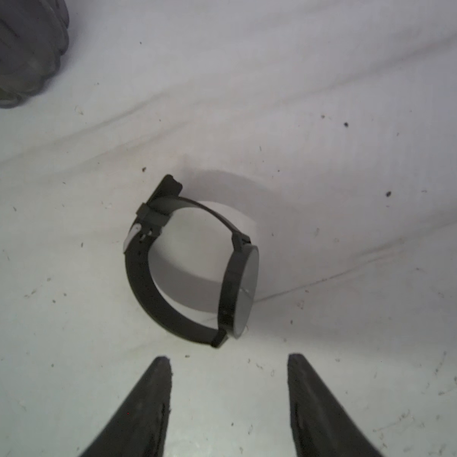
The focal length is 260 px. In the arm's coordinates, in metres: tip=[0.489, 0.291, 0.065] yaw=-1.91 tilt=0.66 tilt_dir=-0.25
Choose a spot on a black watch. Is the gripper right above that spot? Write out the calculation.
Black watch: at (241, 285)
Going straight down, the gripper lands at: (232, 340)
Gap right in the picture ≈ 0.006 m
Gap up in the picture ≈ 0.029 m
Picture right, in the arm's axes = (cos(yaw), sin(yaw)) = (cos(-1.91), sin(-1.91)) = (-0.333, -0.943)
Picture up, in the arm's axes = (-sin(yaw), cos(yaw)) = (0.943, -0.333)
Move = gap right × picture right + gap up × picture up = 0.006 × (-0.333, -0.943) + 0.029 × (0.943, -0.333) = (0.025, -0.015) m
New position = tip + move = (0.489, 0.291) + (0.025, -0.015) = (0.514, 0.276) m
Distance to move = √(0.025² + (-0.015)²) = 0.029 m
Lined up (within 0.02 m)? 0.029 ≥ 0.02, so no
